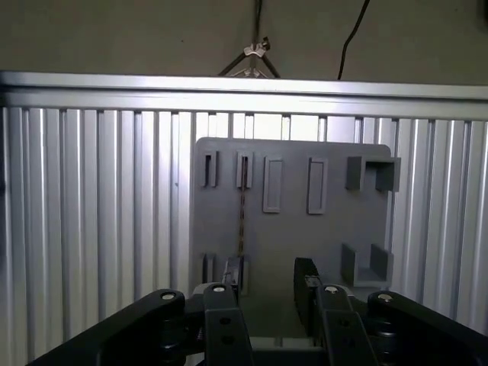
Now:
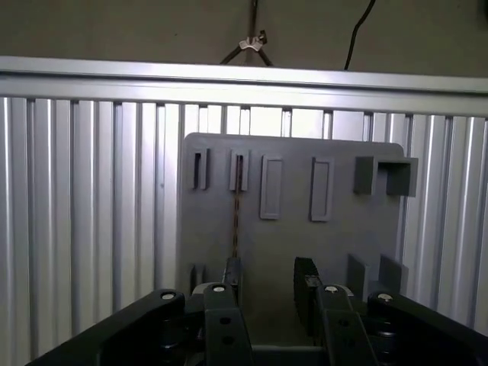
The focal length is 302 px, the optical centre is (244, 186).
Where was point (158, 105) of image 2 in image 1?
[172, 113]
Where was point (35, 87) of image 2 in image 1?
[66, 99]
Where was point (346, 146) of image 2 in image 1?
[339, 147]
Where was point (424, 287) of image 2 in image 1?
[411, 273]
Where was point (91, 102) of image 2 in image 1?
[115, 111]
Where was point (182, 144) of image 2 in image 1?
[194, 147]
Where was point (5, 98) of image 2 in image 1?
[41, 109]
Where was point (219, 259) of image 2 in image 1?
[227, 248]
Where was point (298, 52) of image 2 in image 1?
[301, 56]
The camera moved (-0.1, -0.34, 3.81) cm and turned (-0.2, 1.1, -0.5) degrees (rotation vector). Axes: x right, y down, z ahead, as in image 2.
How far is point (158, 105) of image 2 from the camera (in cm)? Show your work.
In image 1: (172, 113)
Lens distortion: small
Corrected for the turn = (172, 113) rotated by (0.2, -1.1, 0.5) degrees = (166, 111)
Parallax in x = 166 − 158 = 8 px, too small to triangulate
Estimated depth ≈ 28.3 cm
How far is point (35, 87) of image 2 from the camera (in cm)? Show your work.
In image 1: (66, 99)
Lens distortion: small
Corrected for the turn = (66, 99) rotated by (0.2, -1.1, 0.5) degrees = (59, 95)
Parallax in x = 59 − 35 = 24 px
Pixels from centre = 59 − 244 = -185 px
Depth = (focal length × move right − pixels from centre × move ahead) / parallax = (302 × (-0.1) − (-185) × 3.81) / 24 = (-30.2 − (-704.85)) / 24 = 674.65 / 24 = 28.1 cm
